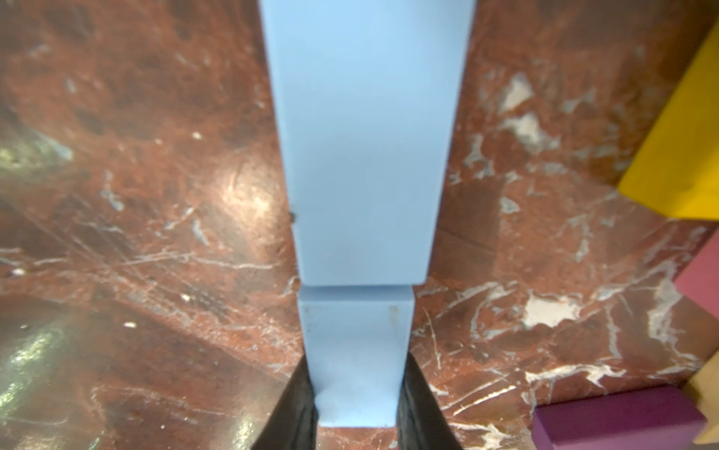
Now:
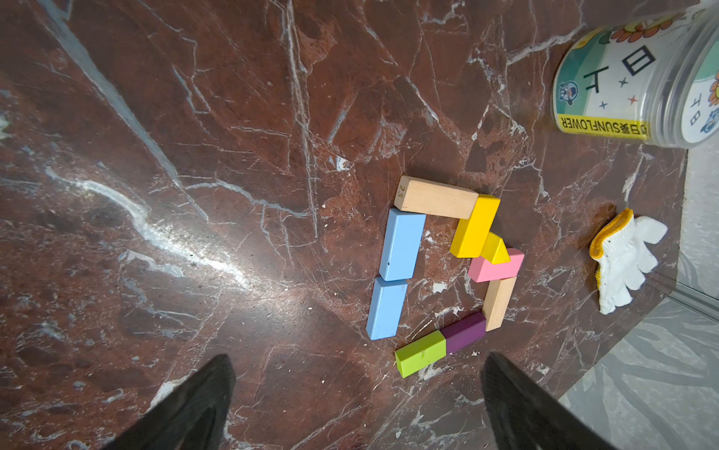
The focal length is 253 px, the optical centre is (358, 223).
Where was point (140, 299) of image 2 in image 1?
out of view
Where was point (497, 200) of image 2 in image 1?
out of view
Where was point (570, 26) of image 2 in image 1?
out of view
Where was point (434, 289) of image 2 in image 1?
[528, 316]
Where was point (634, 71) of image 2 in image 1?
out of view
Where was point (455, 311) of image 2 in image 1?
[595, 374]
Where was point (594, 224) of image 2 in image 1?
out of view
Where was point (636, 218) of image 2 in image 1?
out of view
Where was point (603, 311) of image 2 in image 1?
out of view
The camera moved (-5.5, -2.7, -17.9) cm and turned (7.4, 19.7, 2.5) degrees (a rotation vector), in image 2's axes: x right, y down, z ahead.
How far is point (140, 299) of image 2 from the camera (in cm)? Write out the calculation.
Match in image 1: out of view, so can't triangulate
Estimated depth: about 17.4 cm
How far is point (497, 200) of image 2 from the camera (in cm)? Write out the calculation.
Match in image 1: out of view, so can't triangulate
Estimated depth: about 23.8 cm
